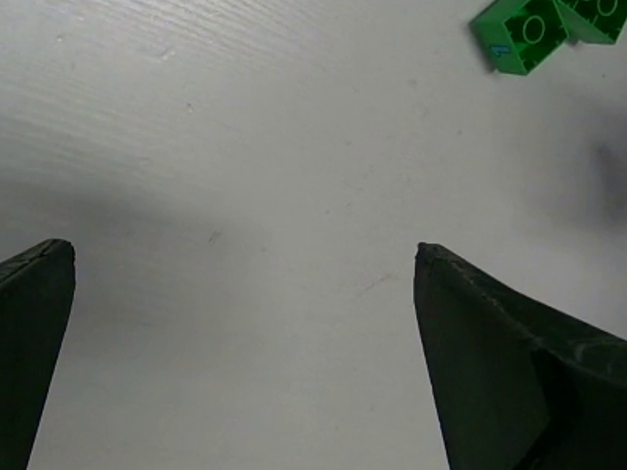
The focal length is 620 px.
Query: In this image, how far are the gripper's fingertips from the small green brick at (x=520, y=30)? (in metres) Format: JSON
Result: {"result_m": 0.210}
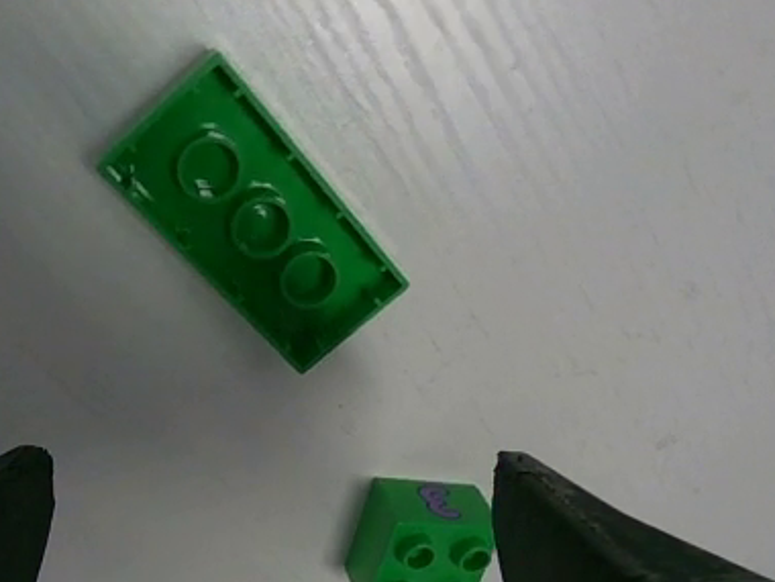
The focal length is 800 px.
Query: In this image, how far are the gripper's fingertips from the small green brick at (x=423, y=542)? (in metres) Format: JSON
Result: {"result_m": 0.069}
